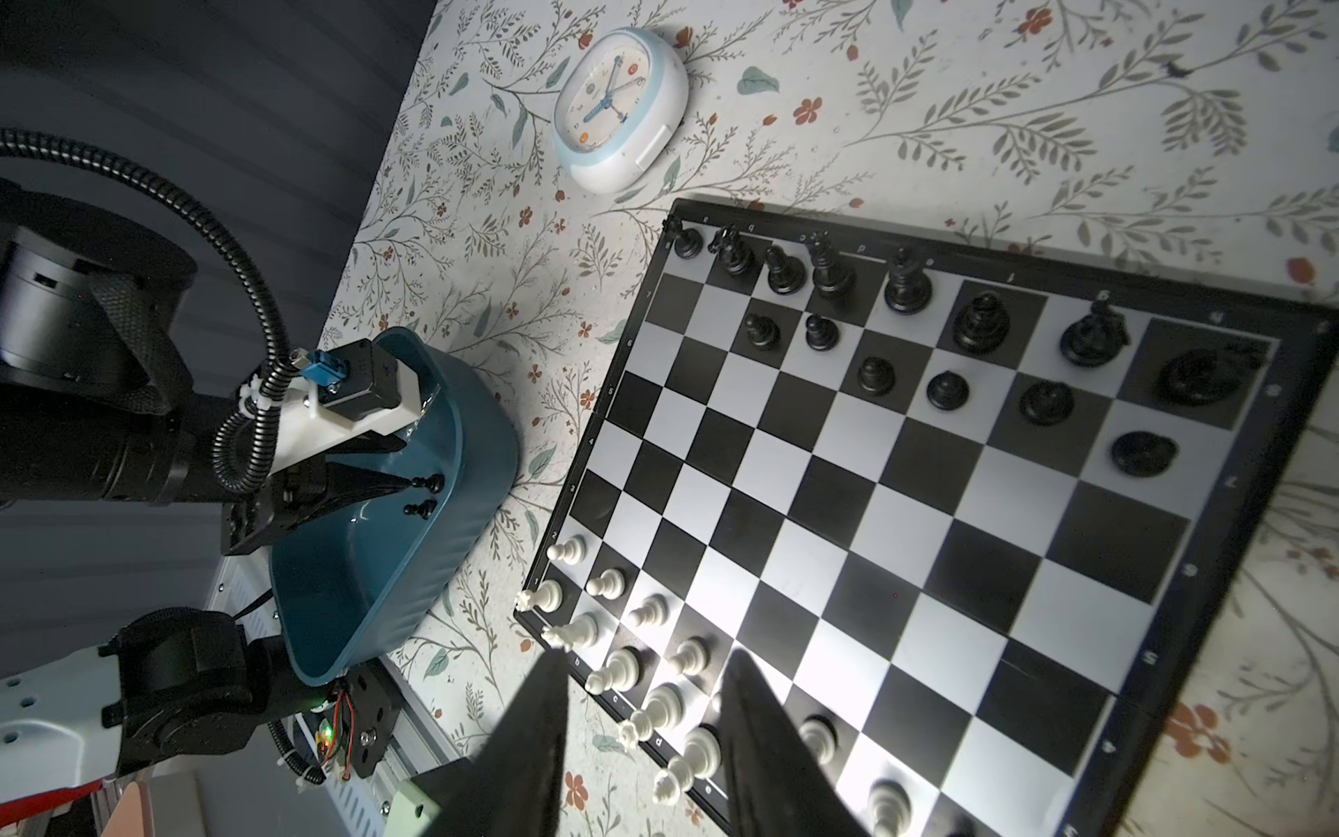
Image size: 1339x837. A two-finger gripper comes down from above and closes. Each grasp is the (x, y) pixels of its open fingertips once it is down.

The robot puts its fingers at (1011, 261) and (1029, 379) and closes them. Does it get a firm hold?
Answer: No

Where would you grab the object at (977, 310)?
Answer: [[976, 285], [989, 367]]

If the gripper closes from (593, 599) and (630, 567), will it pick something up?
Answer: Yes

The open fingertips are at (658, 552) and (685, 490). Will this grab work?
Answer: No

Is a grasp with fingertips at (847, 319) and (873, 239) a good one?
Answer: No

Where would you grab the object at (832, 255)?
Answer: [[797, 269], [865, 283]]

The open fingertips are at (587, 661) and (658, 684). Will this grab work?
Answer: No

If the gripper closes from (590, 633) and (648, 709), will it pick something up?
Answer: No

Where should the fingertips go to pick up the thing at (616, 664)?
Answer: [[610, 693], [633, 647]]

